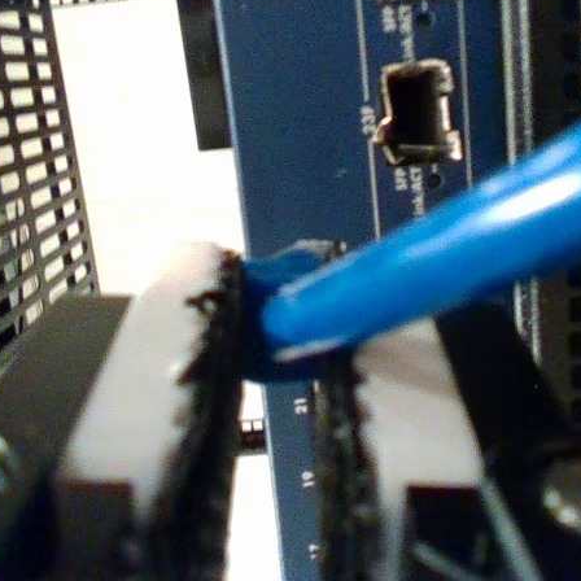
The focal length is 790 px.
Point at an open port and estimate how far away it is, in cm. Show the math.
Location: (414, 114)
Edges: (406, 62), (420, 166)
Span in pixels = √((420 − 406)² + (166 − 62)²) = 105 px
True span ≈ 1.7 cm
Depth = focal length × true span / span in pixels = 790 × 1.7 / 105 = 12.8 cm
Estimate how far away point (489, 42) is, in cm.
12.9
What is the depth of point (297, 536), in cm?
15.0
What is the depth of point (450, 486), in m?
0.064
